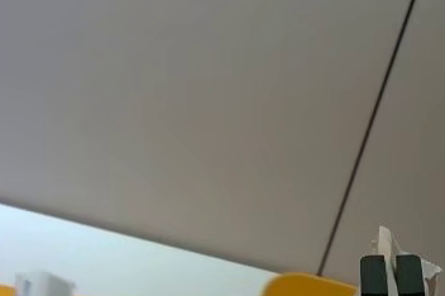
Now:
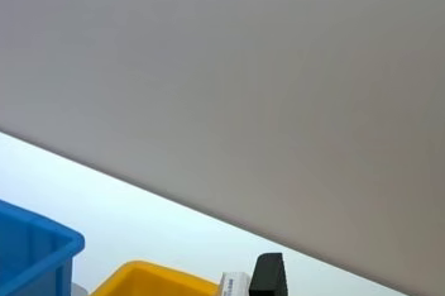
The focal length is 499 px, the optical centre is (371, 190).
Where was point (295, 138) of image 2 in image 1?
[114, 111]
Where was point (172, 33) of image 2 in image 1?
out of view
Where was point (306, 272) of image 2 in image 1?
[144, 258]
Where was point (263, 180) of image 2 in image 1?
[83, 160]
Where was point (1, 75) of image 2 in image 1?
out of view
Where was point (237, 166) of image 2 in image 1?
[47, 147]
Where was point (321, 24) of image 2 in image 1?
out of view
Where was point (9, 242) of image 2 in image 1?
out of view
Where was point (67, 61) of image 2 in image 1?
out of view
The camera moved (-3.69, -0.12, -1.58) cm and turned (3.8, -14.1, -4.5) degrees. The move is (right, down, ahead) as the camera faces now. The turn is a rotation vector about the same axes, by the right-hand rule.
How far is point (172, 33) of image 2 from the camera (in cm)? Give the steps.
In image 1: out of view, so can't triangulate
Depth by eye ≈ 53.8 cm
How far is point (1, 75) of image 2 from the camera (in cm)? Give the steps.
In image 1: out of view, so can't triangulate
Depth by eye ≈ 60.0 cm
